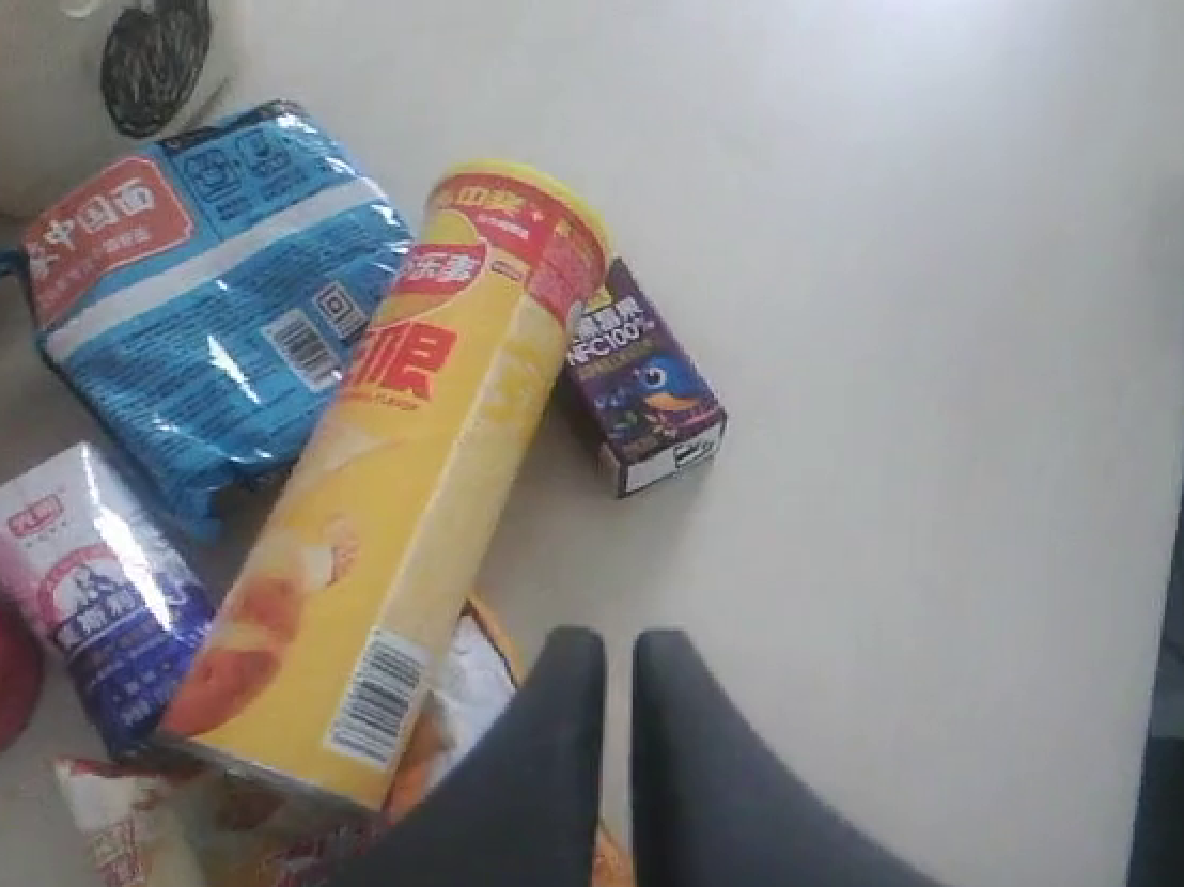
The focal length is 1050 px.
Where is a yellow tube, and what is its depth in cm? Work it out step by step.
Pixel: (396, 514)
Edge pixels: (267, 778), (563, 187)
Apparent size = sqrt((563 - 267)**2 + (778 - 187)**2) = 661 px
Real size ~ 20.8 cm
Distance = focal length * real size / apparent size = 1050 * 20.8 / 661 = 33.0 cm
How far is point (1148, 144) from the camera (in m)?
0.514
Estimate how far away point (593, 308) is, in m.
0.426
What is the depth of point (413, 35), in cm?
51.4
